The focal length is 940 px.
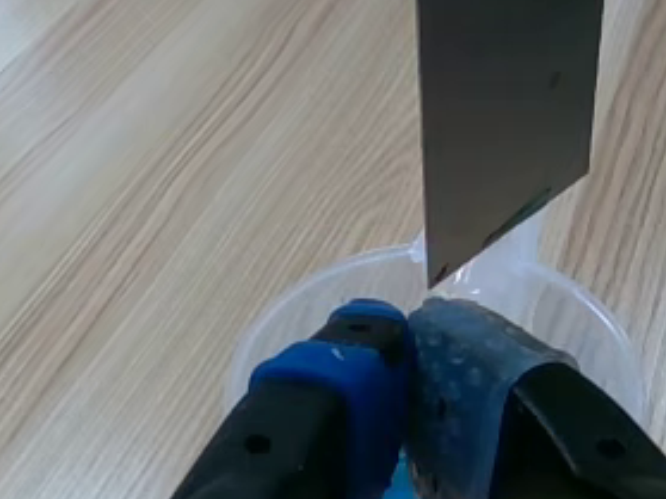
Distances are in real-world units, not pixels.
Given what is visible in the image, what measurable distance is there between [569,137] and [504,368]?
68mm

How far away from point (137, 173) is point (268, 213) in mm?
75

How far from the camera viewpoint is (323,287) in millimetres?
240

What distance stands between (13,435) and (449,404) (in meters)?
0.249

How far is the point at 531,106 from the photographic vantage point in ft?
0.497

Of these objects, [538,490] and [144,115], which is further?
[144,115]

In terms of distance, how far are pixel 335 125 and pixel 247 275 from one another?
0.365 feet

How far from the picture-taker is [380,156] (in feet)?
1.430

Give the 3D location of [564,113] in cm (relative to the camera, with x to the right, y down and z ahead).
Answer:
(3.8, -2.2, 16.0)

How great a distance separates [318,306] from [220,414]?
3.96 inches

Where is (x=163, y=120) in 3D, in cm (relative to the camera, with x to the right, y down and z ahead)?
(-8.5, -6.4, 47.9)

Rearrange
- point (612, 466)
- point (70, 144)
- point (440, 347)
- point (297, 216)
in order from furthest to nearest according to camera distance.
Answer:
point (70, 144), point (297, 216), point (440, 347), point (612, 466)

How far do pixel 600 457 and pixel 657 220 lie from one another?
31.1cm

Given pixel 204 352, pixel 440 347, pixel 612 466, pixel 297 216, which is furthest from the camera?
pixel 297 216

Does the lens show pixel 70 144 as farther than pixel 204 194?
Yes

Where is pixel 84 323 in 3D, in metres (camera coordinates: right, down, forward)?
(-0.098, 0.029, 0.367)

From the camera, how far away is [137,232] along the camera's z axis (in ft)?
1.346

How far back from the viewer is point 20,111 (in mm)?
502

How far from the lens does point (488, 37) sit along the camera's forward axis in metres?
0.135

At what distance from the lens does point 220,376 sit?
33.8 cm

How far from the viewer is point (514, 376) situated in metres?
0.106

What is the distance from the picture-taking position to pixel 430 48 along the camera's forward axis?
12.7 cm
